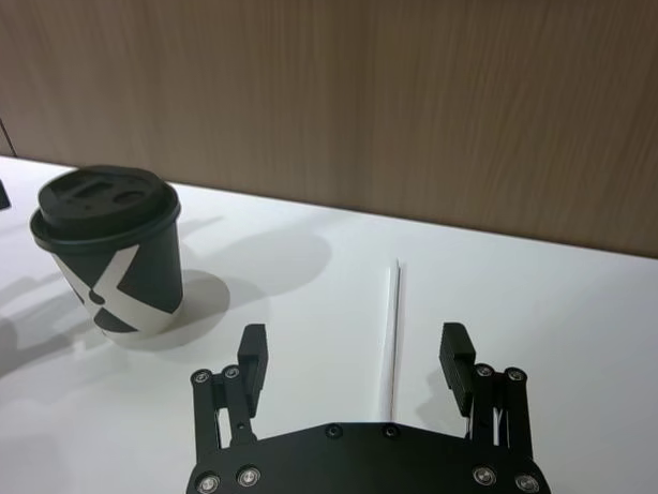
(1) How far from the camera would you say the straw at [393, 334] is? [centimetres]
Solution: 33.3 centimetres
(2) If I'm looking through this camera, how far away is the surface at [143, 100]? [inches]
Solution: 18.3 inches
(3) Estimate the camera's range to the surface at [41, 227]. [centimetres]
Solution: 25.8 centimetres
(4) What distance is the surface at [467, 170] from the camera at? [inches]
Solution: 15.4 inches
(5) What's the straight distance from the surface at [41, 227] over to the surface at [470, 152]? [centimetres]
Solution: 33.9 centimetres
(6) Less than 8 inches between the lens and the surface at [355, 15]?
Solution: No
